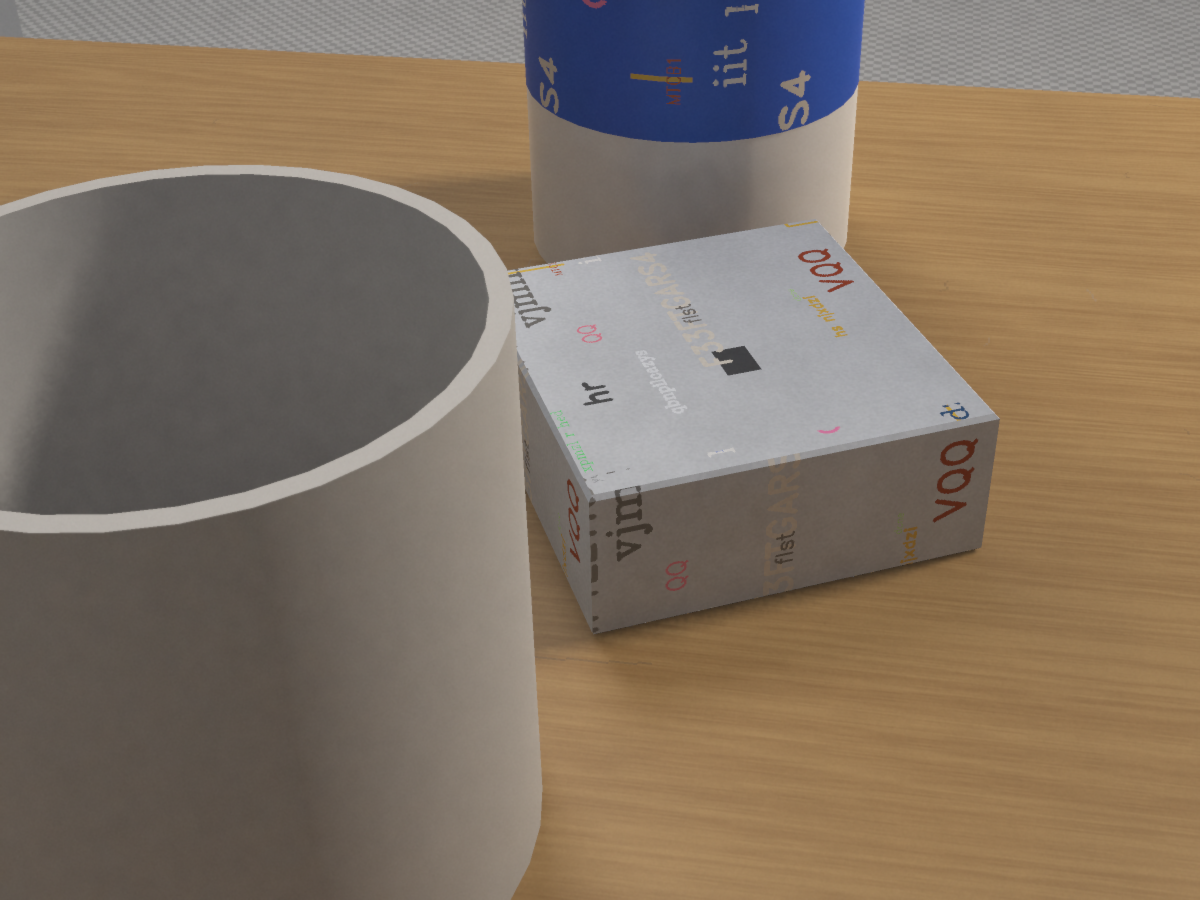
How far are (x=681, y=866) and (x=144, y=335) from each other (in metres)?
0.111

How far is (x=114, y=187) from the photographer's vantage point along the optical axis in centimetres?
23.0

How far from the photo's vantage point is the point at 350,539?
177 millimetres

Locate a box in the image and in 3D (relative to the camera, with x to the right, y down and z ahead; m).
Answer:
(737, 424), at (0.023, -0.004, 0.278)

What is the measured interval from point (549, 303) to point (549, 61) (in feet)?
0.225

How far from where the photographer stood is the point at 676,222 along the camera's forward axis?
357 millimetres

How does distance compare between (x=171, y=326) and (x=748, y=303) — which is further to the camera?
(x=748, y=303)

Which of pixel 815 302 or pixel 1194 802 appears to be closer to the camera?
pixel 1194 802

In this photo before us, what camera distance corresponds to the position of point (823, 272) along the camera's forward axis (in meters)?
0.321

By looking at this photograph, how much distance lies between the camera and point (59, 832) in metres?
0.192

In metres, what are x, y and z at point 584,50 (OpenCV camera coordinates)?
(-0.003, -0.083, 0.343)

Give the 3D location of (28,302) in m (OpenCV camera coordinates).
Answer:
(-0.080, -0.021, 0.231)

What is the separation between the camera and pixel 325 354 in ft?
0.811

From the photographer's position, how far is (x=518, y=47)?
7.609ft

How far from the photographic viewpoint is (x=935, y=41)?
2305 millimetres

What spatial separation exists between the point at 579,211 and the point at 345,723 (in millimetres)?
198

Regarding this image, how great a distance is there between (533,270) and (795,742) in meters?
0.113

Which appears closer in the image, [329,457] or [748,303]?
[329,457]
